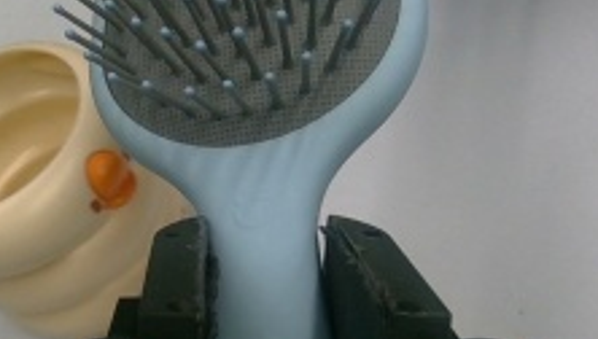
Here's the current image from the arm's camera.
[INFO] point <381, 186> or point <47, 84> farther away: Point <381, 186>.
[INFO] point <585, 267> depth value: 247 mm.
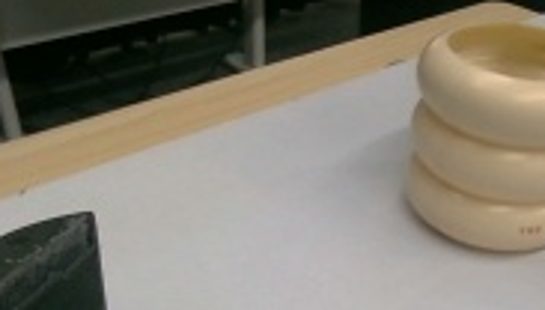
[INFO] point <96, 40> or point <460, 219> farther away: Point <96, 40>.
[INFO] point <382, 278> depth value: 321 mm.
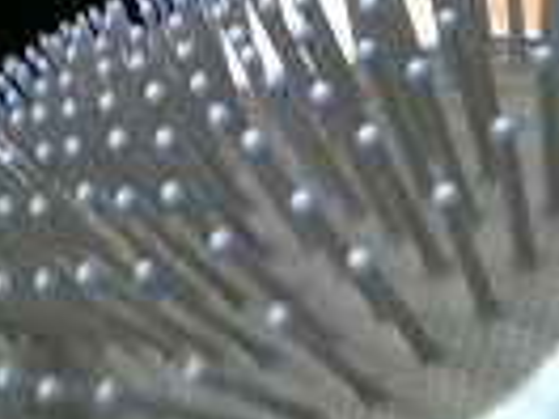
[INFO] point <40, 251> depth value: 114 mm.
